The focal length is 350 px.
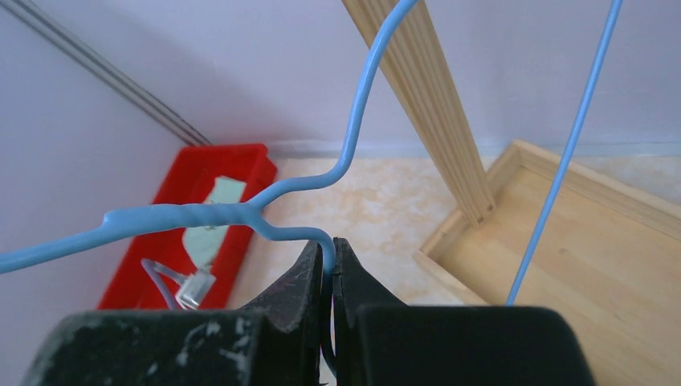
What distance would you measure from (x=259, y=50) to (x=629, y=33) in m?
0.490

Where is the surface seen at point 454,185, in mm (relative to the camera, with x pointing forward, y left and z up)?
(406, -133, 12)

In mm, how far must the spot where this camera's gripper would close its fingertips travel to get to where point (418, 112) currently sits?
186

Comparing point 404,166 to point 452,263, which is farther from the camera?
point 404,166

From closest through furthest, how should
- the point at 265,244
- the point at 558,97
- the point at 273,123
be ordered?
the point at 558,97 → the point at 265,244 → the point at 273,123

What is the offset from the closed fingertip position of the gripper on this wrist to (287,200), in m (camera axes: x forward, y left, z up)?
(0.582, 0.107, 0.009)

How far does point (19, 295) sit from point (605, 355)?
90.7cm

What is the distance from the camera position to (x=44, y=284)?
2.131 ft

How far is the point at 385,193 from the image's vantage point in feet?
2.076

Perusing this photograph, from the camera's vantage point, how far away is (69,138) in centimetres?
66.9

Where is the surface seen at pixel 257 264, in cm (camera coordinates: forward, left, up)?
(68.5, 16.5, -13.7)

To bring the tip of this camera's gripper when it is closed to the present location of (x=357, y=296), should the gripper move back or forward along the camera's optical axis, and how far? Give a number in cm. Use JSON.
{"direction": "back", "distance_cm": 6.5}

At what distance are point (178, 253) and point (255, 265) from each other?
0.235 meters

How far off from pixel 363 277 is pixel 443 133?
260 mm

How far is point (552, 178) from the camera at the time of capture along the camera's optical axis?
498 mm

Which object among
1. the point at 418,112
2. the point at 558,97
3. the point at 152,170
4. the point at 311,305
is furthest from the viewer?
the point at 152,170

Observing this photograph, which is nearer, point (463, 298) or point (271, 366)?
point (271, 366)

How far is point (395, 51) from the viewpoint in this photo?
0.794 feet

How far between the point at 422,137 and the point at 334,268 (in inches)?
9.61

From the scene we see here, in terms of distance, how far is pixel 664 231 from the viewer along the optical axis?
413 mm

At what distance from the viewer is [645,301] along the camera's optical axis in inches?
15.57

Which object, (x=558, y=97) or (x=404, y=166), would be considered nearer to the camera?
(x=558, y=97)

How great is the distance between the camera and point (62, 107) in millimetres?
656

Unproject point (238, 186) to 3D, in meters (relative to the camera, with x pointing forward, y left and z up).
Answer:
(0.790, 0.233, 0.021)

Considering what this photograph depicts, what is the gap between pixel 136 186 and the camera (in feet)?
2.589

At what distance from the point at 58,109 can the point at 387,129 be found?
0.626 meters

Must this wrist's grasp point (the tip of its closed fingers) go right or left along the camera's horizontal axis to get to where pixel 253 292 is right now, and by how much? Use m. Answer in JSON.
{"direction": "left", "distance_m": 0.162}
